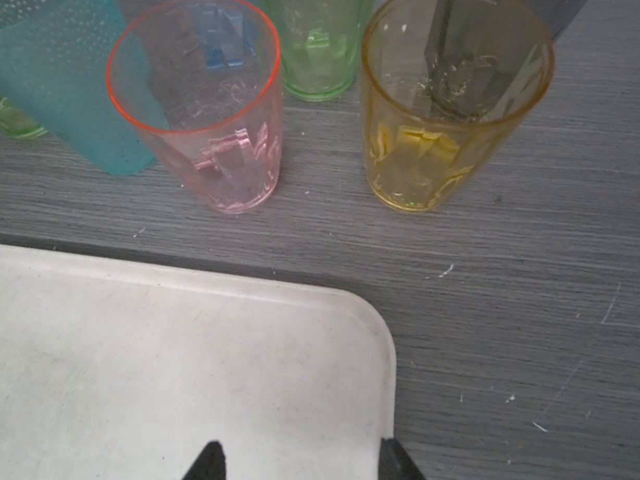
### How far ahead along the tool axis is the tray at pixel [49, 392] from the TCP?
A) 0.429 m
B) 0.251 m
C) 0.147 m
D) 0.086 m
D

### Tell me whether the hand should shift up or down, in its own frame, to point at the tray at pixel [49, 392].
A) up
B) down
B

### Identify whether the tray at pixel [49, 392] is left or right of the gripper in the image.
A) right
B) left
B

